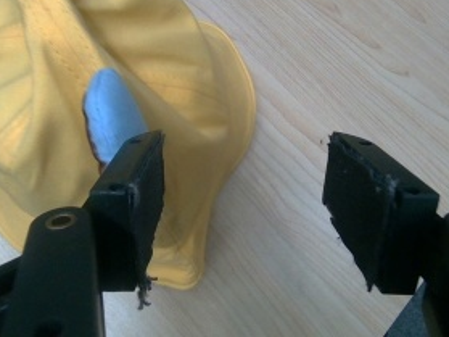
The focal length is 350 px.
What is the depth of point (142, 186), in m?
0.079
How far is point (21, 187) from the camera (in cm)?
14.5
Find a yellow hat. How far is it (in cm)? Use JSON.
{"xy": [84, 34], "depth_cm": 13.0}
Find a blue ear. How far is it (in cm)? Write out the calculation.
Pixel: (116, 123)
Edge pixels: (88, 124), (134, 101)
Apparent span = √((134 - 88)² + (124 - 101)²) = 51 px
Real span ≈ 1.4 cm
Distance = focal length × real span / apparent span = 350 × 1.4 / 51 = 9.6 cm
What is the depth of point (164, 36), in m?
0.176
